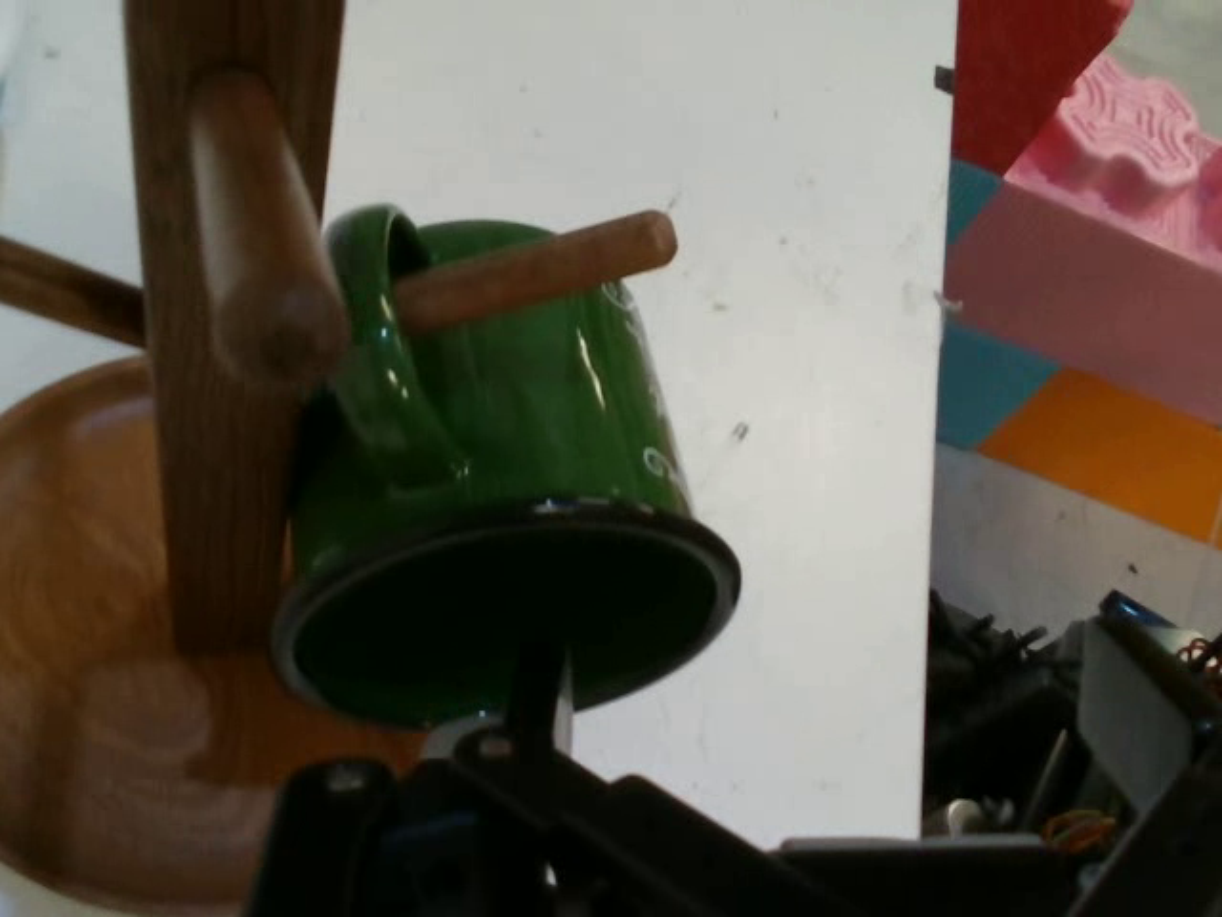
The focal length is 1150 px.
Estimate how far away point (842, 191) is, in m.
0.46
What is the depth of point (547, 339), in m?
0.22
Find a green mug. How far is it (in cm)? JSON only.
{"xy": [489, 495], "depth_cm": 19.4}
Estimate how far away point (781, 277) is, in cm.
42.8
